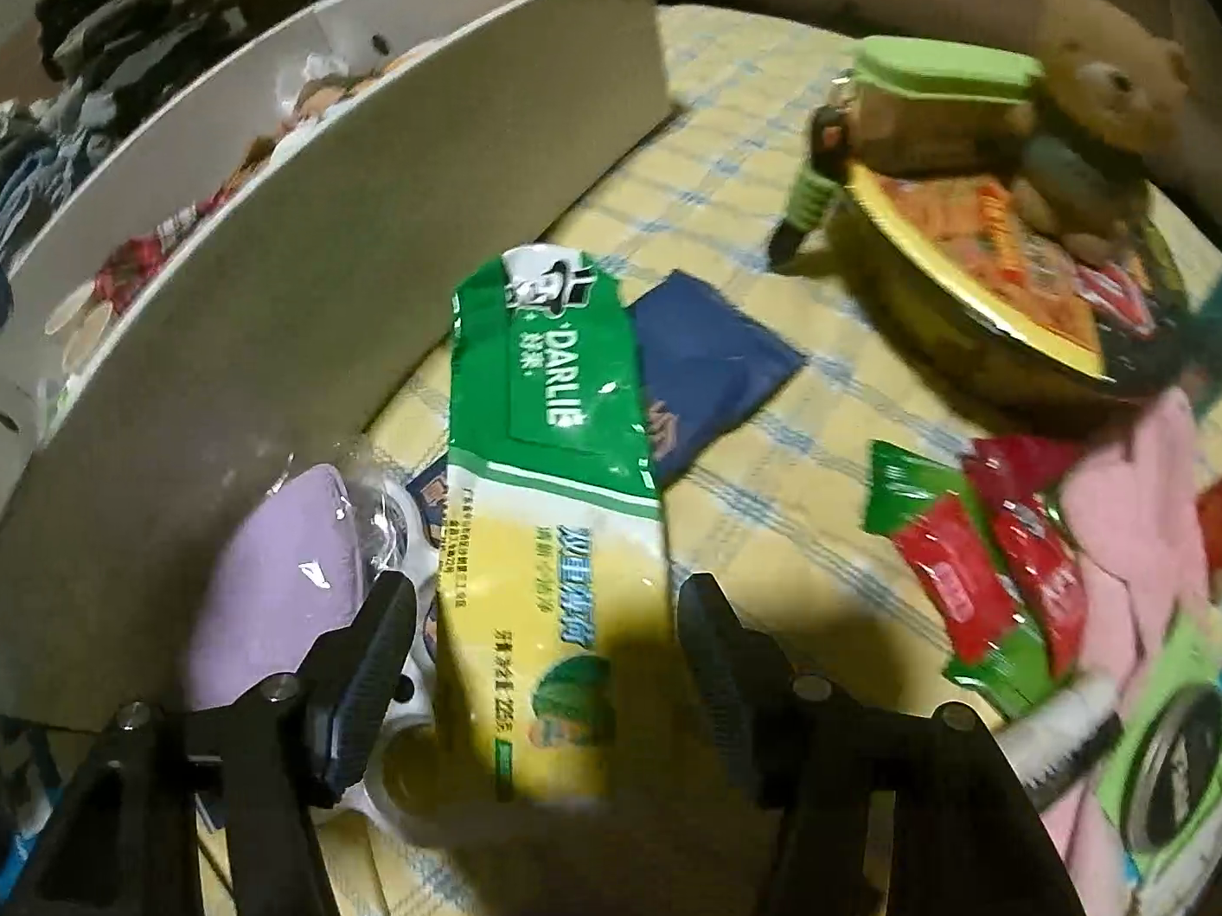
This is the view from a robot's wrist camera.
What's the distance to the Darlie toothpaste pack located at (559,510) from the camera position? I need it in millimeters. The depth is 130 mm.
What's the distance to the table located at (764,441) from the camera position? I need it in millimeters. The depth is 141 mm.
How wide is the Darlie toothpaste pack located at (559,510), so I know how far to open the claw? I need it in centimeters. Maybe 5.5 cm.
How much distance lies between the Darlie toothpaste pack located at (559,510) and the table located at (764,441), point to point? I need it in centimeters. 6.2 cm or so.
